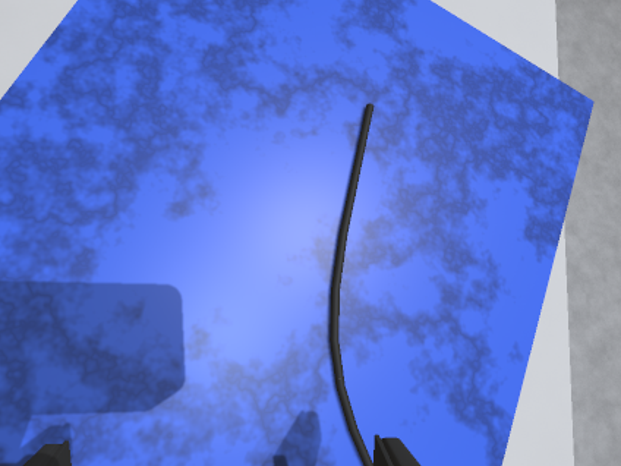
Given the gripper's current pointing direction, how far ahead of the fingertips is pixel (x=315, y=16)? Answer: 10.9 centimetres
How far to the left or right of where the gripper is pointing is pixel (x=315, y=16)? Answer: right by 3.7 centimetres
